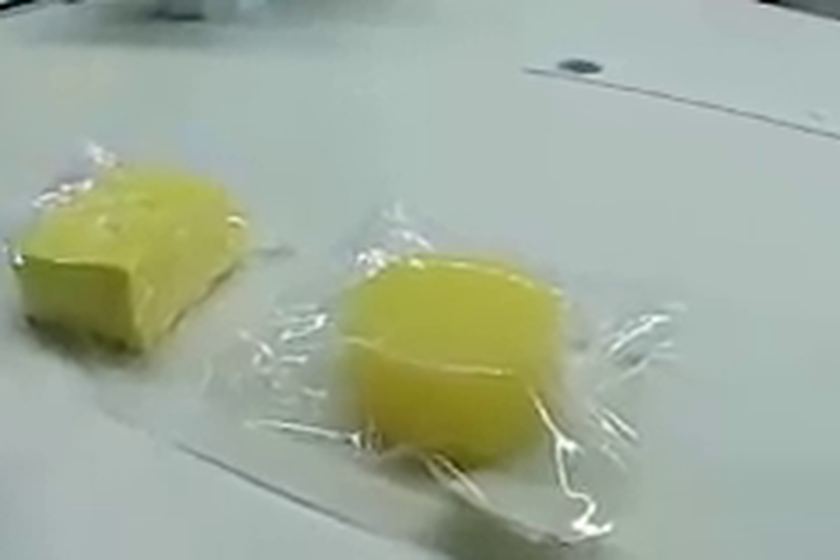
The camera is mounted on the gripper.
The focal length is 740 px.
**To set a block down between the yellow rectangular silicone block near <131, 250> and the yellow ball near <449, 337> in the image, which side of the yellow ball near <449, 337> should it go on, right or left?**
left

**After swapping the positions of the yellow rectangular silicone block near <131, 250> and the yellow ball near <449, 337> in an editor, which side of the yellow rectangular silicone block near <131, 250> is the yellow ball near <449, 337> on, left or right?**
left

**A horizontal line sweeps up the photo from the bottom edge. Which of the yellow ball near <449, 337> or the yellow rectangular silicone block near <131, 250> does it touch first?**
the yellow ball

